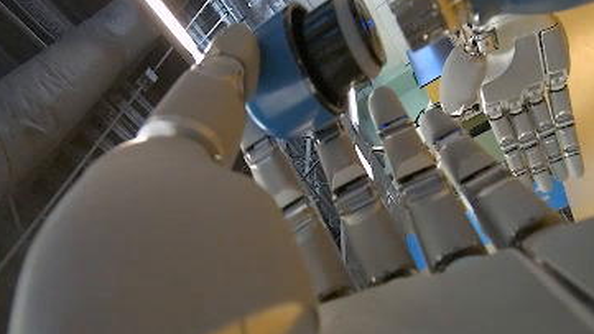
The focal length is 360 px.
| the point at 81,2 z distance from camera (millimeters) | 3650 |
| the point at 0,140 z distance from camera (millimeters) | 1716 |
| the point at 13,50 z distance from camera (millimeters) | 2892 |
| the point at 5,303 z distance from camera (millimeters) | 2298 |
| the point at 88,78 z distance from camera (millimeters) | 2354 |
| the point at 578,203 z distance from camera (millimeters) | 1023 |
